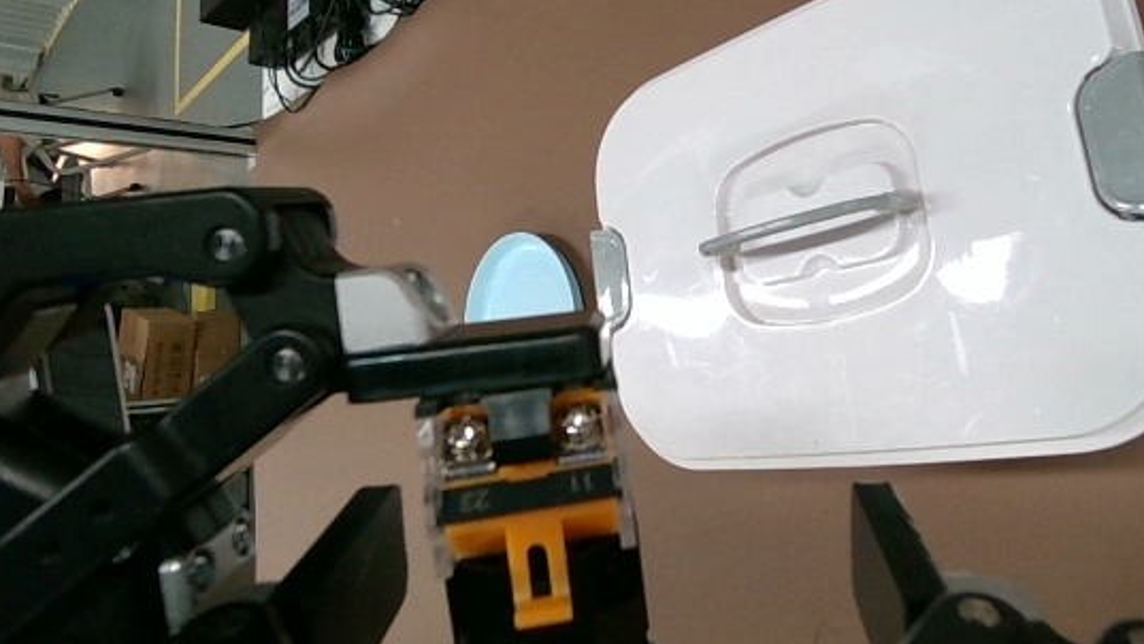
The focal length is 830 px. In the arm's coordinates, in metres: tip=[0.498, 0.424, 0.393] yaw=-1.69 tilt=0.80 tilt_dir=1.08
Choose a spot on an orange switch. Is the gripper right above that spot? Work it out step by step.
Orange switch: pixel (527, 510)
Spot straight below the gripper: (1059, 406)
Error right in the image ≈ 0.018 m, ignoring height (the point only appears left of the landing spot because of the viewpoint)
Error up in the image ≈ 0.007 m, ignoring height (the point only appears below the landing spot because of the viewpoint)
Image right, in the arm's axes = (cos(yaw), sin(yaw)) = (cos(-1.69), sin(-1.69)) = (-0.119, -0.993)
Image up, in the arm's axes = (-sin(yaw), cos(yaw)) = (0.993, -0.119)
Move = error right * image right + error up * image up = 0.018 * (-0.119, -0.993) + 0.007 * (0.993, -0.119) = (0.005, -0.019) m
New position = tip + move = (0.498, 0.424) + (0.005, -0.019) = (0.503, 0.405) m
Distance to move = sqrt(0.005^2 + (-0.019)^2) = 0.01965 m
Lined up (within 0.02 m)? 0.01965 < 0.02, so yes
